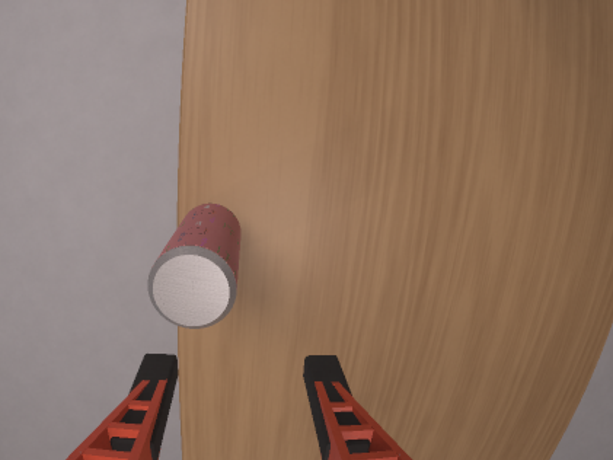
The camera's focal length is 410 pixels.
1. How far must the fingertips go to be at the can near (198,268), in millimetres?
131 millimetres
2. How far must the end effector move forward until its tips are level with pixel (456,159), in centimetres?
25.7 centimetres
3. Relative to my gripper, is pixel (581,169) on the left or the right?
right
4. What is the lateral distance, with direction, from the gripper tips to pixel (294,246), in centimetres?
4.7 centimetres right
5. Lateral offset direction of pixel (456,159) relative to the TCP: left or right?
right
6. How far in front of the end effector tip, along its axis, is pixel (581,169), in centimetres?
25.4 centimetres
